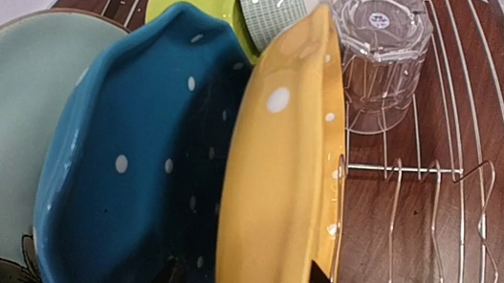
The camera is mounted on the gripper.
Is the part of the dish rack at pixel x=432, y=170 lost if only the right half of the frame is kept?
no
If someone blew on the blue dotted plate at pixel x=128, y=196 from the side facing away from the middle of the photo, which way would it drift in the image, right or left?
right
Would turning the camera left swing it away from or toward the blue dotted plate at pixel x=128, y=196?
toward
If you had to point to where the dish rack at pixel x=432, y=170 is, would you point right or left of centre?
right
